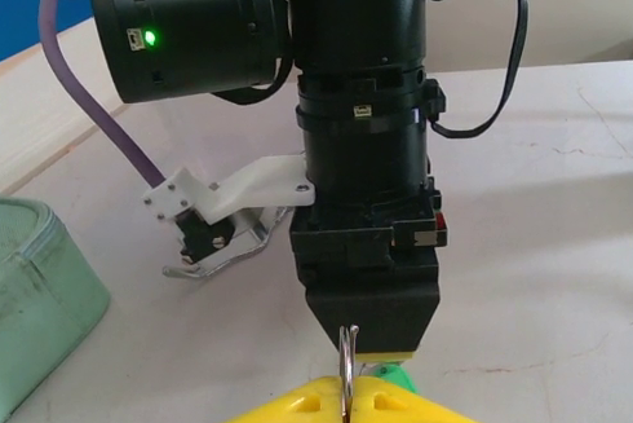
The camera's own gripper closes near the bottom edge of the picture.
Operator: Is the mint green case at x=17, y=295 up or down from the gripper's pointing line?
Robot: Down
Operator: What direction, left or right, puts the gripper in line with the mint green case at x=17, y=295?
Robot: Left
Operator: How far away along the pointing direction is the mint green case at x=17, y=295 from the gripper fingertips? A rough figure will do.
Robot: About 20cm
